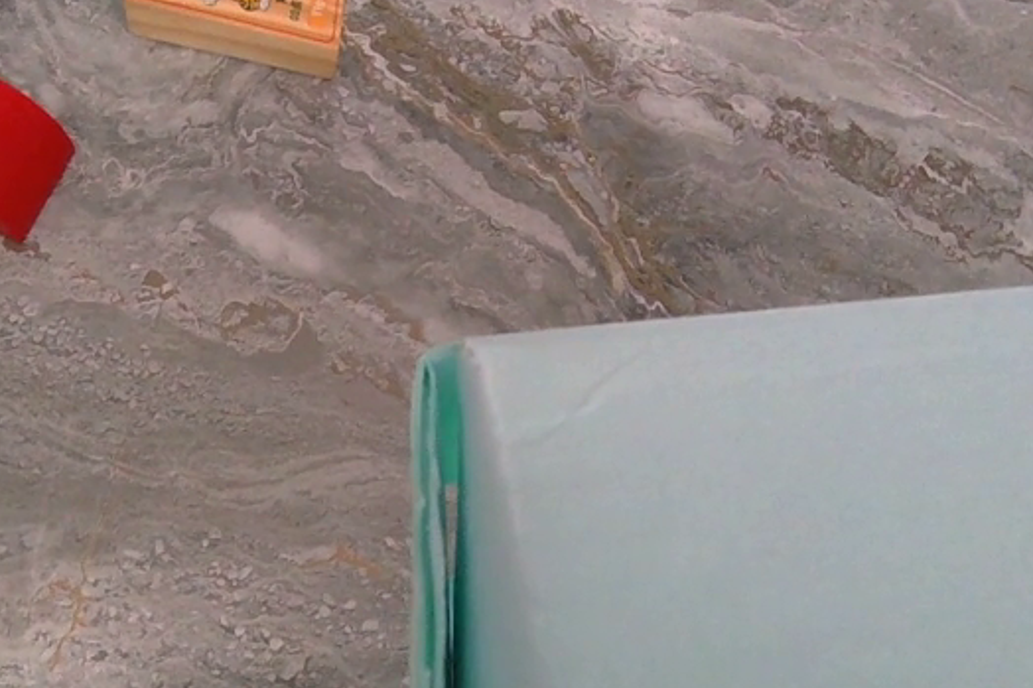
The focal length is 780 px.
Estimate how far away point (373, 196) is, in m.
0.234
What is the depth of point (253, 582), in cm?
19.9
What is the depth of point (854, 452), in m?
0.092
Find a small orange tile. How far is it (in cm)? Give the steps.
Pixel: (237, 12)
Edge pixels: (131, 28), (342, 28)
Span in pixels = 342 - 131 = 211 px
True span: about 6.1 cm
Depth = focal length * true span / span in pixels = 780 * 6.1 / 211 = 22.5 cm
